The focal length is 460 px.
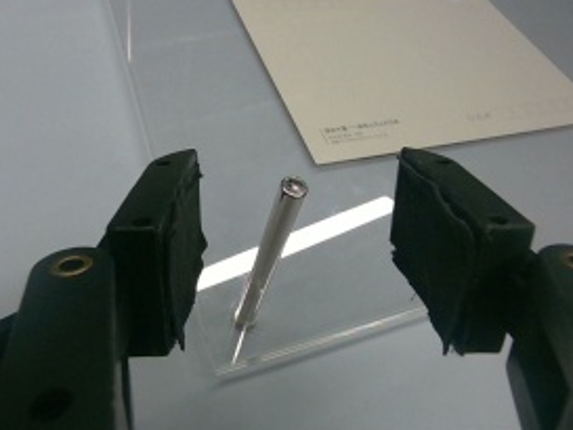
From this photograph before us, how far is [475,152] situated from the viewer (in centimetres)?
22.3

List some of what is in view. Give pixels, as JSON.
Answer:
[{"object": "thin metal pin", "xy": [271, 259]}]

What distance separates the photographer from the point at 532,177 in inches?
8.69

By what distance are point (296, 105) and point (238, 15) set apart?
0.250 ft

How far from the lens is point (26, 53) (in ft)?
0.65

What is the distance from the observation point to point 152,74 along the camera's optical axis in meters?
0.21

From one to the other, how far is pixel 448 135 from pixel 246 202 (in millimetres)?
112

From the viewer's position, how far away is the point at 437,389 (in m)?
0.15

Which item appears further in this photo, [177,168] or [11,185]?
[11,185]

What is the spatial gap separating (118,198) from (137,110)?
0.160 feet

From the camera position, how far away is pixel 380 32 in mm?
269

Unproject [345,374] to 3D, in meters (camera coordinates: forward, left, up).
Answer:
(0.145, -0.018, -0.050)

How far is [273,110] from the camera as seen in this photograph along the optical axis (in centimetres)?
21.1

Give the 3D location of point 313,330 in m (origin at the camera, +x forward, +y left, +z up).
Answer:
(0.151, -0.009, -0.038)

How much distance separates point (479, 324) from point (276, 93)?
0.16m

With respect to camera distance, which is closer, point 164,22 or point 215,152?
point 215,152

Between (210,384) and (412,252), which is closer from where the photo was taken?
(412,252)

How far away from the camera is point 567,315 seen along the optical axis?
63mm
